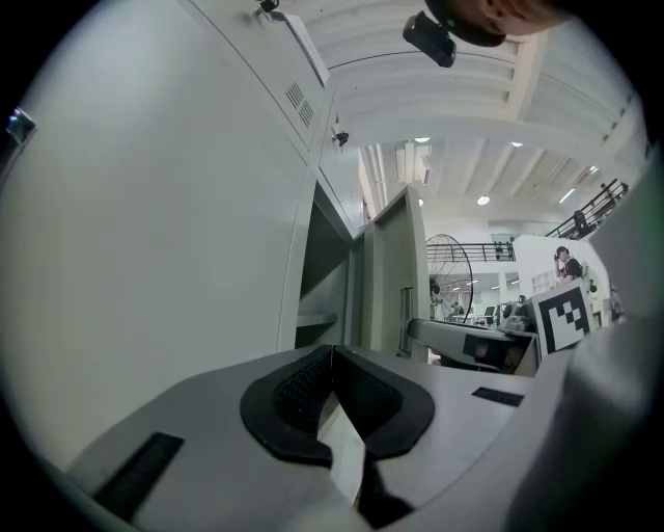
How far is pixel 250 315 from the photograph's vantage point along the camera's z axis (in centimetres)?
11.4

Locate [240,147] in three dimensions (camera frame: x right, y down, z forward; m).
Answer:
(-0.076, -0.098, 0.099)

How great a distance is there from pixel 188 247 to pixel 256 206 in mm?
67

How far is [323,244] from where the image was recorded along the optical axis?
498 mm

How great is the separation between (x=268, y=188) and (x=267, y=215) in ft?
0.090

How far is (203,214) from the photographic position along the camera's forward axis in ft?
0.262

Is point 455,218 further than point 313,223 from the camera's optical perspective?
Yes

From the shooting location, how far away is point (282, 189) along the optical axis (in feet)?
0.504

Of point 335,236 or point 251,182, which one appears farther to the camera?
point 335,236

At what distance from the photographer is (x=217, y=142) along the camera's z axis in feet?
0.262

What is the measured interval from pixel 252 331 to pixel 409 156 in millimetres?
5318

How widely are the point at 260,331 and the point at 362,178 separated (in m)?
4.890

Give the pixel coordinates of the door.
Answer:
(394, 271)

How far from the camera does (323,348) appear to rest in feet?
0.320

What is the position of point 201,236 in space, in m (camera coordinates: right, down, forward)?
(-0.082, -0.019, 0.080)

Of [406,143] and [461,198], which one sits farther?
[461,198]

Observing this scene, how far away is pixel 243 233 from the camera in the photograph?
111 millimetres

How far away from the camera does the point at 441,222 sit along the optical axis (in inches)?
194.31
